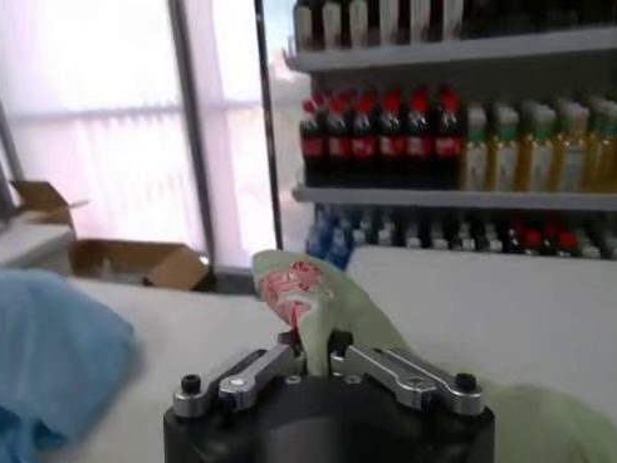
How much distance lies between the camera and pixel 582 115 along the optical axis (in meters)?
0.99

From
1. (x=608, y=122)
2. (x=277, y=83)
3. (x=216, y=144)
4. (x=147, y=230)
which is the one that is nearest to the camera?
(x=608, y=122)

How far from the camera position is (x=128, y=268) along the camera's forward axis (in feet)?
7.20

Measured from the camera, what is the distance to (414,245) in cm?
118.3

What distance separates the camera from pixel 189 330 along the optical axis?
1.537ft

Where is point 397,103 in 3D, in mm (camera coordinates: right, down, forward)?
(234, -337, 1112)

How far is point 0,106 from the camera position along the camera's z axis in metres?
2.18

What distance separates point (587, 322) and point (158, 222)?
205.9 cm

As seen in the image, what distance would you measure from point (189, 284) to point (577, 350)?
5.817 feet

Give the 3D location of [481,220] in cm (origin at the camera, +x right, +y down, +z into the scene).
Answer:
(52.4, -3.2, 128.1)

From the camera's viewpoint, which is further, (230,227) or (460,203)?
(230,227)

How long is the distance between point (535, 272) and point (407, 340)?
23.1 centimetres

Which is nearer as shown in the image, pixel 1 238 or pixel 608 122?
pixel 1 238

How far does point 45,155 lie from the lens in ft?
7.29

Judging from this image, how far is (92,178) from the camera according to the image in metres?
2.20

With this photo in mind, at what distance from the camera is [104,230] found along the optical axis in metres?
2.30

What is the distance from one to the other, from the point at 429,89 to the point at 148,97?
1.32m
